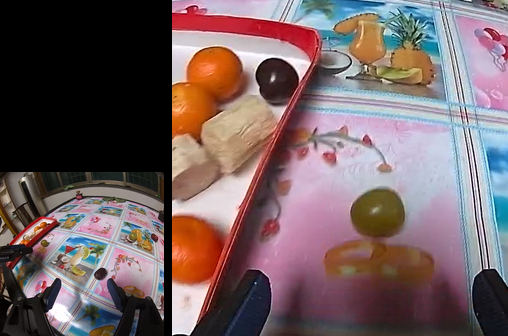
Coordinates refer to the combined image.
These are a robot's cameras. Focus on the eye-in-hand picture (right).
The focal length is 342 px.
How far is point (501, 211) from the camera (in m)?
0.191
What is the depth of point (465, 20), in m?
0.297
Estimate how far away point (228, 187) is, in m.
0.172
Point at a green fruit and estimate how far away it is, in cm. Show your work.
Pixel: (378, 212)
Edges: (350, 213), (405, 213)
Size in the image = 405 - 350 = 55 px
Actual size ~ 2.7 cm
Distance from the camera = focal length * actual size / size in the image = 342 * 2.7 / 55 = 16.8 cm
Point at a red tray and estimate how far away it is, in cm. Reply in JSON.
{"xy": [272, 132], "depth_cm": 17.5}
